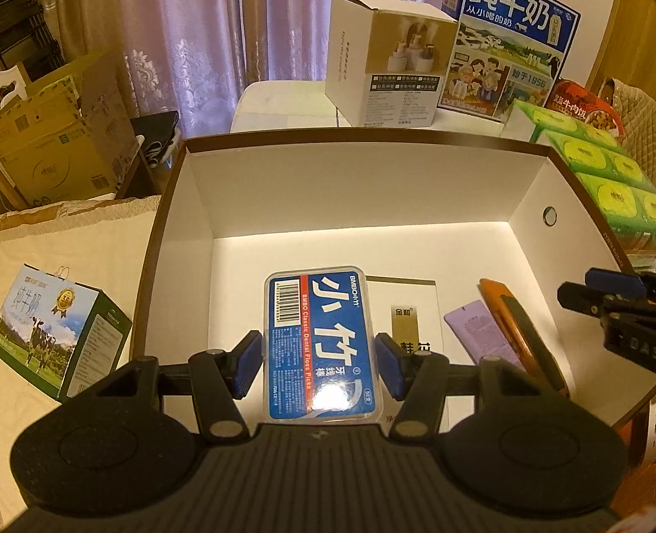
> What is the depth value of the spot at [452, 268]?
The camera is 297 millimetres from the spot at [452, 268].
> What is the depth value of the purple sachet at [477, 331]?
The camera is 252 millimetres from the purple sachet at [477, 331].
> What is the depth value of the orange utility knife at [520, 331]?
The camera is 239 millimetres from the orange utility knife at [520, 331].
